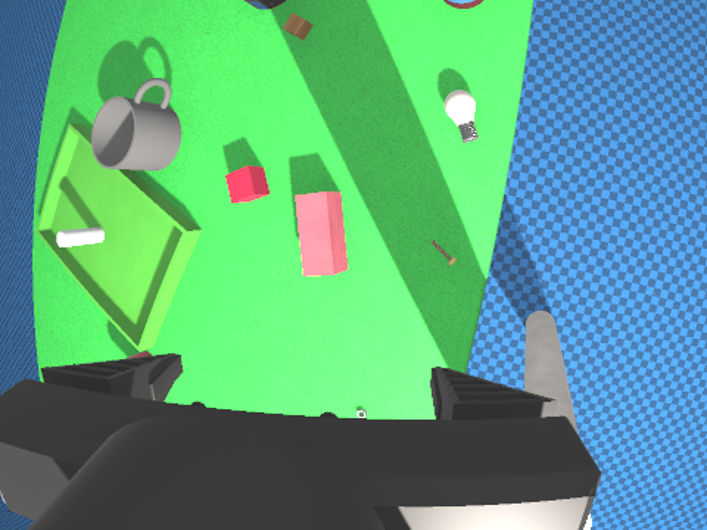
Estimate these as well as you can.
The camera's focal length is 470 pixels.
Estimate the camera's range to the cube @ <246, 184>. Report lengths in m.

About 0.50 metres.

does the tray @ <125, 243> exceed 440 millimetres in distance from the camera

yes

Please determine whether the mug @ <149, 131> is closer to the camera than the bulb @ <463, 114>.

no

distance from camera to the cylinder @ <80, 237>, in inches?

23 inches or so.

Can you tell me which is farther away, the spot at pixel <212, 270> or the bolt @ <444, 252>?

Looks like the spot at pixel <212, 270>.

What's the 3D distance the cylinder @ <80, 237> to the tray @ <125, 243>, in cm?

Close to 7 centimetres.

